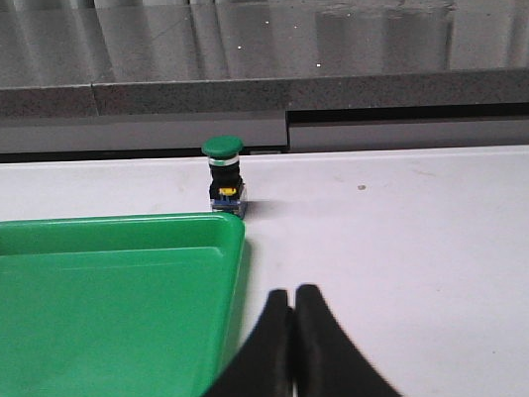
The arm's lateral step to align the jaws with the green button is 6.4 cm to the left.
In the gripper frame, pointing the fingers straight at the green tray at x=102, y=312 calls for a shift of 14.7 cm to the left and 14.6 cm down.
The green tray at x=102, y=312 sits 30.1 cm from the gripper's fingertips.
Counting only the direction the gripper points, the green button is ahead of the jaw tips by 33.9 cm.
